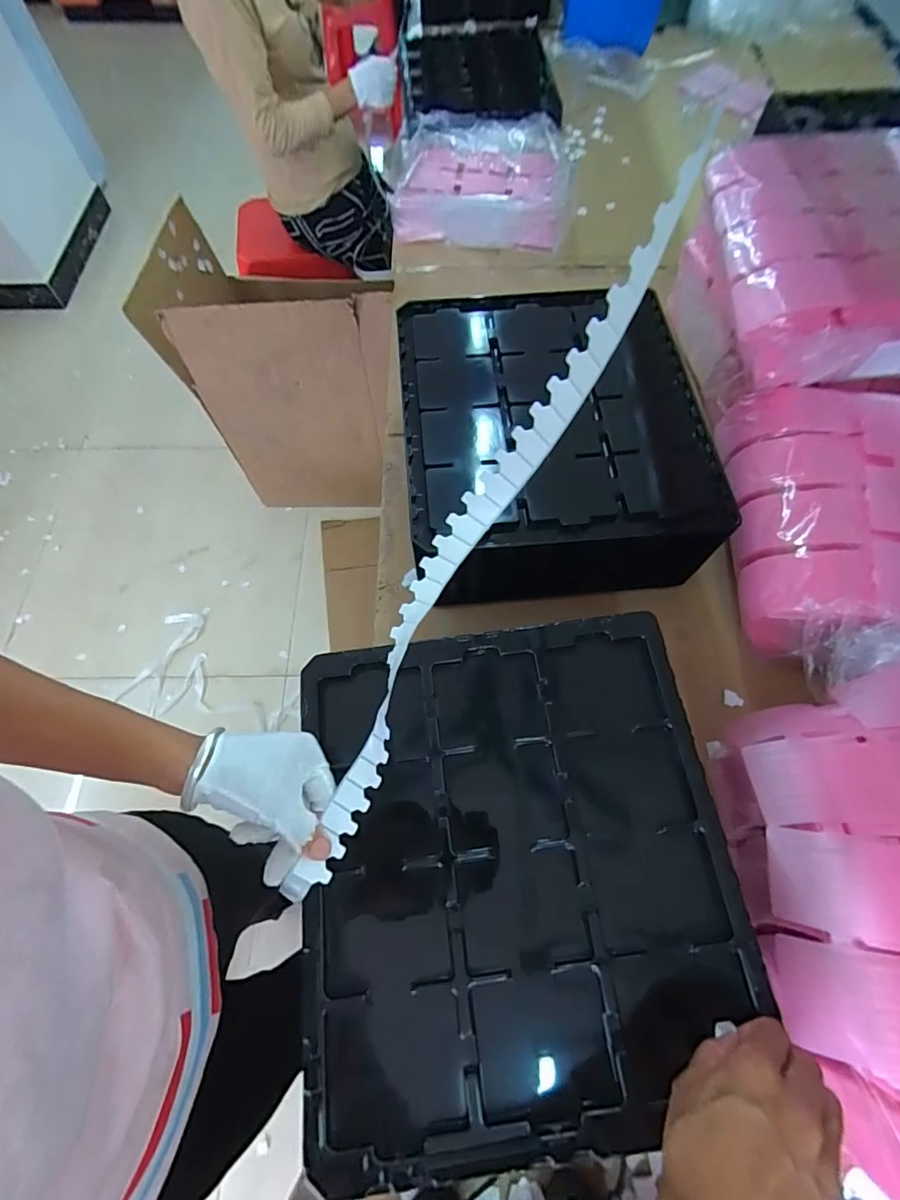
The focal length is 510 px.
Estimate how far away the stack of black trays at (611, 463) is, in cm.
66.4
